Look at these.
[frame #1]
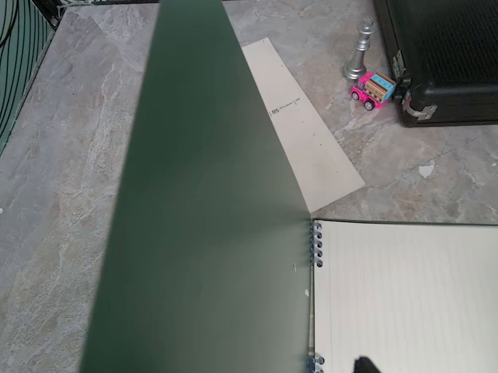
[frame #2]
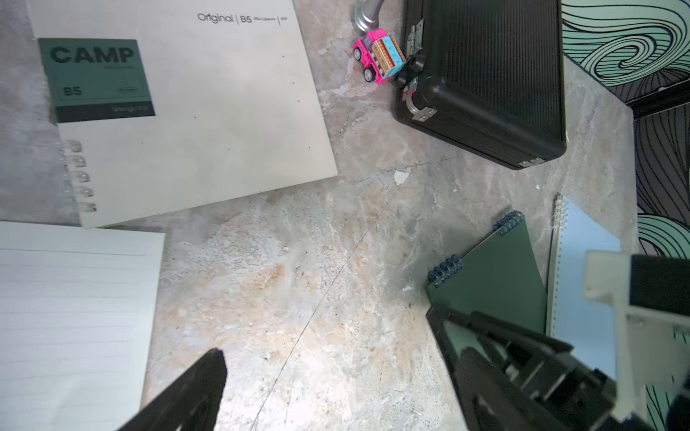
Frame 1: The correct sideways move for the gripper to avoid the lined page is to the left.
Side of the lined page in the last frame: left.
